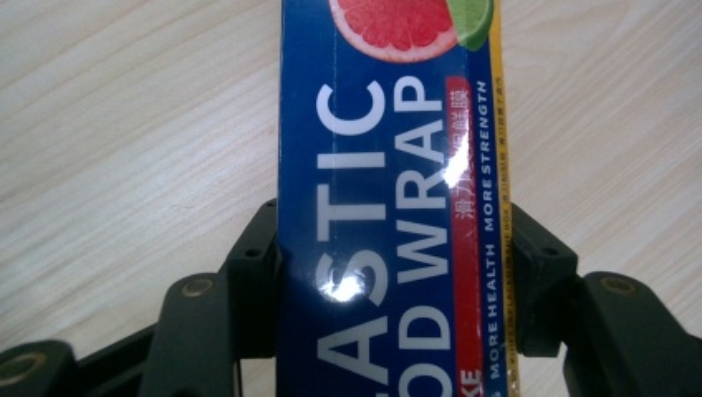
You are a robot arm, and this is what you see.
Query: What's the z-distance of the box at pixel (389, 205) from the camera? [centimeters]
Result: 7.5 centimeters
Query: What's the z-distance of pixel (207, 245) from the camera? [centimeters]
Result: 17.5 centimeters
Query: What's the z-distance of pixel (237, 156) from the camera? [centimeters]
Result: 17.6 centimeters
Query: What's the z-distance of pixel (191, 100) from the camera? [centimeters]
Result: 17.2 centimeters
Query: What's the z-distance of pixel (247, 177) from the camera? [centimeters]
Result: 17.7 centimeters
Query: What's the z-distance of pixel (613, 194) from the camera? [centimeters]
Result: 21.5 centimeters
